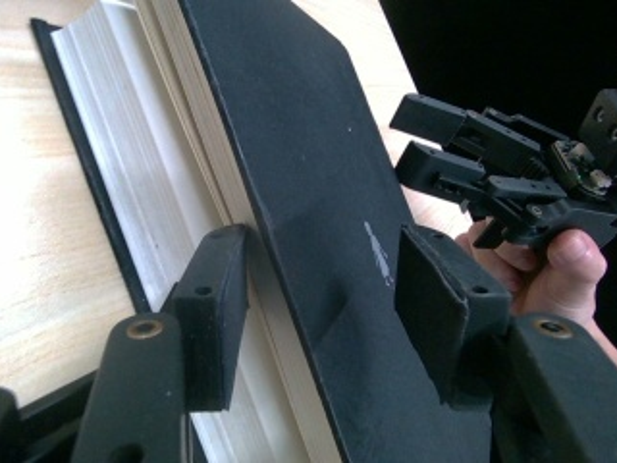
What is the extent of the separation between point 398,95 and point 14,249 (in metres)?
0.410

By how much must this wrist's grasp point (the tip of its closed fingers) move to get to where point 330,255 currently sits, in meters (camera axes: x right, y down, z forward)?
(0.003, -0.001, 0.003)

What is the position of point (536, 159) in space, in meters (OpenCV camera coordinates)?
(0.134, -0.042, 0.253)

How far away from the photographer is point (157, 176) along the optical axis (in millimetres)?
119

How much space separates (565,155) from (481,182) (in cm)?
6.6

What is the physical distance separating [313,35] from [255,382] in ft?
0.537

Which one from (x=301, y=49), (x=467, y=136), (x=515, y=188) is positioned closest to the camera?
(x=301, y=49)

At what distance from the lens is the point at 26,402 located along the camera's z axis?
0.088m

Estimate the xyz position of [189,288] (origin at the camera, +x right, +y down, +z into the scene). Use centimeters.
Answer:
(-2.0, 1.0, 7.0)

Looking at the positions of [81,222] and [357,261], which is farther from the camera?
[357,261]

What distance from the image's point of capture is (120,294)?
11.6 cm

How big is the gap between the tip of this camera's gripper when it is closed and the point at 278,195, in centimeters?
2.4

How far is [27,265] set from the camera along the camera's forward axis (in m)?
0.099

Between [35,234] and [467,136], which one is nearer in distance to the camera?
[35,234]

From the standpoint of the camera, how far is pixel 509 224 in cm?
21.7

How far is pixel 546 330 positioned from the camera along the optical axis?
0.223ft

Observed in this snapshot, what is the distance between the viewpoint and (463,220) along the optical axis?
1.577ft

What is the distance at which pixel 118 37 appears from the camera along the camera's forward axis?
9.8 cm

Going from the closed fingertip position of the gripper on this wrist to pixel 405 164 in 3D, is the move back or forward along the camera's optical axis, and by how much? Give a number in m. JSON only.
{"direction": "forward", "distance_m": 0.105}

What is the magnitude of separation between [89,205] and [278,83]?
6.9 centimetres

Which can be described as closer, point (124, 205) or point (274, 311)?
point (274, 311)

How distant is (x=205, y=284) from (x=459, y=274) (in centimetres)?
4.6

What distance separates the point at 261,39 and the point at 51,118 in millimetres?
68

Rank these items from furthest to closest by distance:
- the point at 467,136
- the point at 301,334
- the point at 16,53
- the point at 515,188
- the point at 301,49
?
1. the point at 467,136
2. the point at 515,188
3. the point at 301,49
4. the point at 16,53
5. the point at 301,334

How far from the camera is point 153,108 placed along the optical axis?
10.0cm

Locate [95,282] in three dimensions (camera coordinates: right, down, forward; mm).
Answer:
(-59, 14, 111)

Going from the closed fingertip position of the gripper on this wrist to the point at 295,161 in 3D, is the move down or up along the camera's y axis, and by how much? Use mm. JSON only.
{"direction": "up", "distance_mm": 28}
